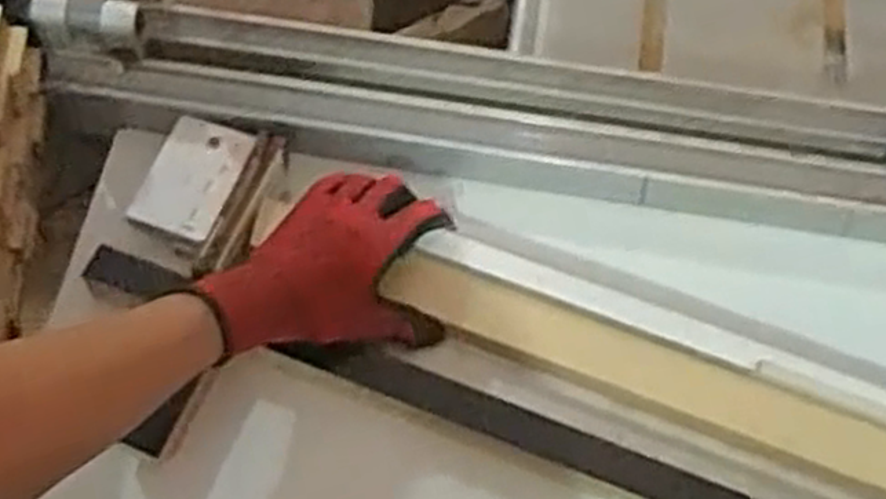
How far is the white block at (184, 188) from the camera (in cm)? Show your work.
Edges: (218, 124), (163, 233)
Real span ≈ 8.8 cm
Span in pixels = √((218 - 163)² + (233 - 124)²) = 122 px
Focal length ≈ 1080 px
Distance = focal length × real span / span in pixels = 1080 × 8.8 / 122 = 77.9 cm
